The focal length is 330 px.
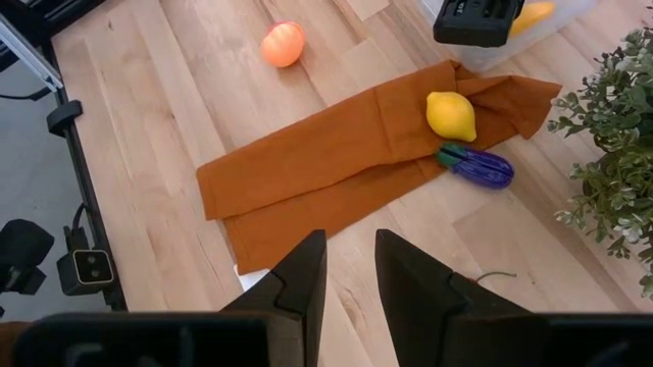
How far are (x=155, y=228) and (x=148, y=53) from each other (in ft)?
0.888

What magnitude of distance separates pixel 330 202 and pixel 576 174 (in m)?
0.223

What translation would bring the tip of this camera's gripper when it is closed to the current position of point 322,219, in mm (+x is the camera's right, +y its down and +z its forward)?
(-12, 17, 257)

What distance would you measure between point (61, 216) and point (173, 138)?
0.194 m

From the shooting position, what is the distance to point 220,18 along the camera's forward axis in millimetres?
476

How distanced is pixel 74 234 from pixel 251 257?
0.229 metres

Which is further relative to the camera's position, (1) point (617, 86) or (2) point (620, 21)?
(2) point (620, 21)

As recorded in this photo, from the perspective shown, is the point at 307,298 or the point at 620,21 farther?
the point at 620,21

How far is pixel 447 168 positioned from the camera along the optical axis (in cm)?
35.0

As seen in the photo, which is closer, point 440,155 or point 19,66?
point 440,155

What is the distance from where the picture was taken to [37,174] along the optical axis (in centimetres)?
49.3

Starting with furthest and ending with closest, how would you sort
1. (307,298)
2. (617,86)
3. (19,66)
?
(19,66)
(617,86)
(307,298)

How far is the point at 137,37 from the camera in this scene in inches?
19.94

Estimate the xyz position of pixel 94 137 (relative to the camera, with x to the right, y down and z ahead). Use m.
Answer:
(-0.336, -0.073, 0.478)

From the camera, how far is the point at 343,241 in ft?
1.180

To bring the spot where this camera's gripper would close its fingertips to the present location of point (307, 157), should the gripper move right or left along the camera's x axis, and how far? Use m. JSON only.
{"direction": "left", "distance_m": 0.029}

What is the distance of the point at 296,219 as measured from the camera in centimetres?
37.3

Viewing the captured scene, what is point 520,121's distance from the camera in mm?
330

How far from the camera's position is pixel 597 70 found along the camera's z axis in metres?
0.339

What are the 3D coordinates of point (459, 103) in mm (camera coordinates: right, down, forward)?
(136, -84, 328)

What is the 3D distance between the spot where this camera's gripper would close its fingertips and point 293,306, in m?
0.052

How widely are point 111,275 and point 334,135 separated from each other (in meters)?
0.320

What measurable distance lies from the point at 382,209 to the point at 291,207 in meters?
0.102

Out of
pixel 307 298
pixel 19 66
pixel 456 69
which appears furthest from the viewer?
pixel 19 66

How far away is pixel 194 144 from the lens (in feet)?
1.421

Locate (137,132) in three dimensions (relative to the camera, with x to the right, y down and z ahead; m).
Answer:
(-0.263, -0.078, 0.461)

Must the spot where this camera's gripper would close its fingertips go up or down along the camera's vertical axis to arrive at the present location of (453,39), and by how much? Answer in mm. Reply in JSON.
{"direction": "up", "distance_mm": 139}
